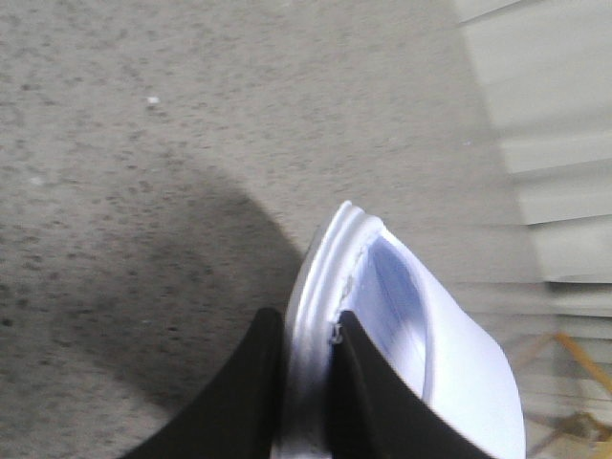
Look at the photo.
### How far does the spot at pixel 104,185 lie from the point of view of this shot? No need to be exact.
Approximately 17 centimetres

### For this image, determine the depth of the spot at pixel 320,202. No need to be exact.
Approximately 28 centimetres

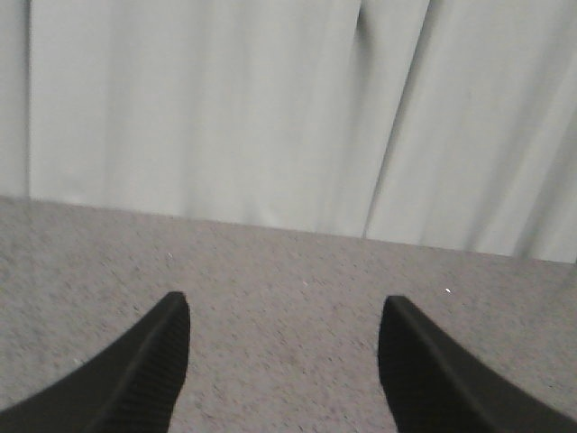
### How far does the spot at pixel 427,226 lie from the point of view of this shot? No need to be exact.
Approximately 67 centimetres

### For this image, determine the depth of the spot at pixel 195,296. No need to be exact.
Approximately 44 centimetres

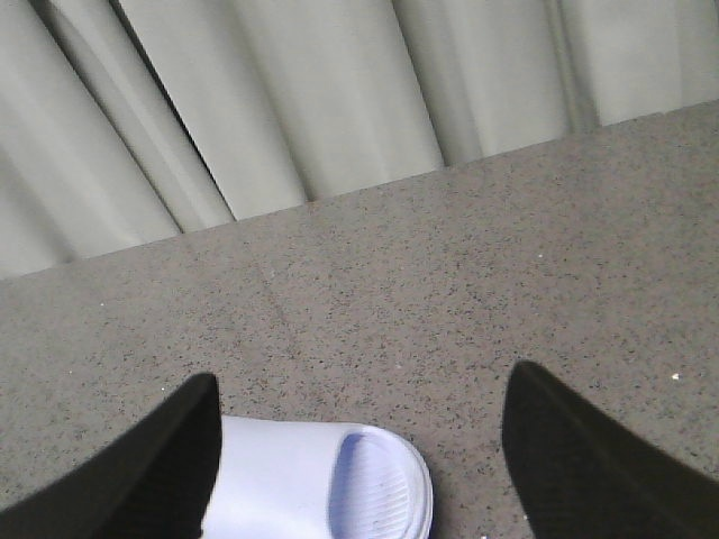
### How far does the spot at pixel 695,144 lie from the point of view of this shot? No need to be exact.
Approximately 51 centimetres

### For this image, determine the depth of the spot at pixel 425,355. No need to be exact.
Approximately 39 centimetres

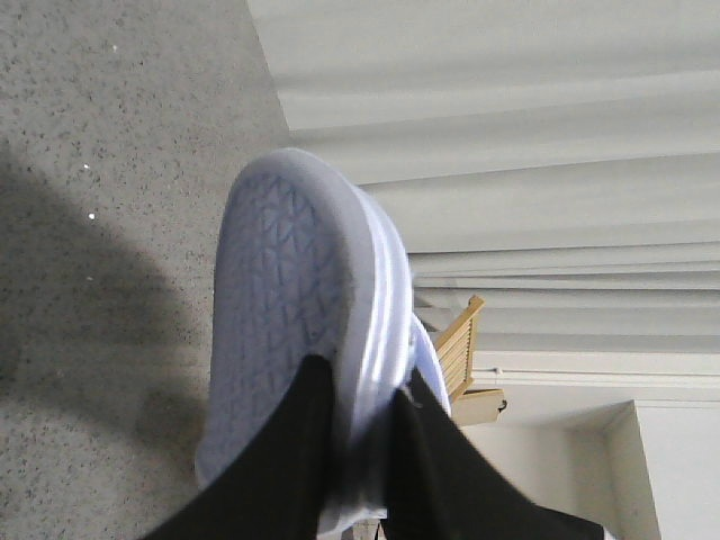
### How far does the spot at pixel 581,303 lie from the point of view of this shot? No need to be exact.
Approximately 110 centimetres

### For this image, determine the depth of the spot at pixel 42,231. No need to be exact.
Approximately 27 centimetres

